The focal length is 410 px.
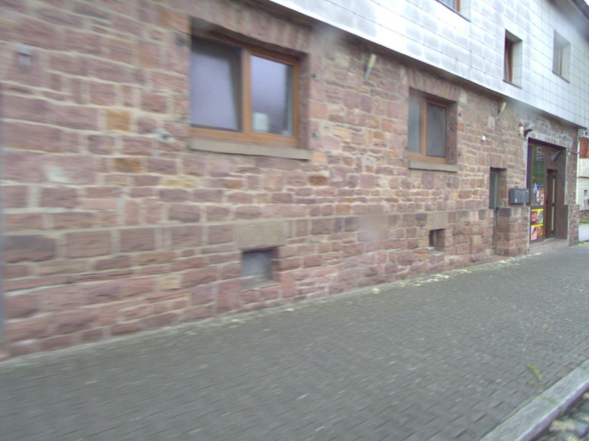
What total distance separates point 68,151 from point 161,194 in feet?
2.90

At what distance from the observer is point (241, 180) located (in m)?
4.72

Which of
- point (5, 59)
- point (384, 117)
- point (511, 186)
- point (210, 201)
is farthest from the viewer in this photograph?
point (511, 186)

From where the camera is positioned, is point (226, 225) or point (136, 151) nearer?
point (136, 151)

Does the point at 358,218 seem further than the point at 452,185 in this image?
No

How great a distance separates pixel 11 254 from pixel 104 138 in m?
1.17

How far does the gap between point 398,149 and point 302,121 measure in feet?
6.42

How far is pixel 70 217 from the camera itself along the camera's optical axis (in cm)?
362

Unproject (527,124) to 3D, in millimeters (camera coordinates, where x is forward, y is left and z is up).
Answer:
(9963, -5916, 2345)

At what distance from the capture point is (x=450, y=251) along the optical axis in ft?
25.1

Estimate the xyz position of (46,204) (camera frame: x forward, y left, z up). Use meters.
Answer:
(3.49, 2.05, 0.13)

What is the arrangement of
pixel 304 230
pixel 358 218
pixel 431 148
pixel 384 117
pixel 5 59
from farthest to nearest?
1. pixel 431 148
2. pixel 384 117
3. pixel 358 218
4. pixel 304 230
5. pixel 5 59

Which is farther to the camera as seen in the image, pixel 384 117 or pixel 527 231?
pixel 527 231

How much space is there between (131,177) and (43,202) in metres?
0.75

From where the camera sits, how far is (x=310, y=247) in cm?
530

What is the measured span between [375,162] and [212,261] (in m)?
3.10

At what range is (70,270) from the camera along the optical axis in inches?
139

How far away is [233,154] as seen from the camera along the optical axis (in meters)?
4.62

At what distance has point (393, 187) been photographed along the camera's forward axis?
653 centimetres

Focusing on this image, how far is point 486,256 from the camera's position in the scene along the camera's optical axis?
28.3 feet

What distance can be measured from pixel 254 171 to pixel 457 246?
479 cm

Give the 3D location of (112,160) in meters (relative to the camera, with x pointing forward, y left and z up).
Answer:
(3.80, 1.65, 0.54)

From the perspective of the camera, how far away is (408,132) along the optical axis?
6.74 metres
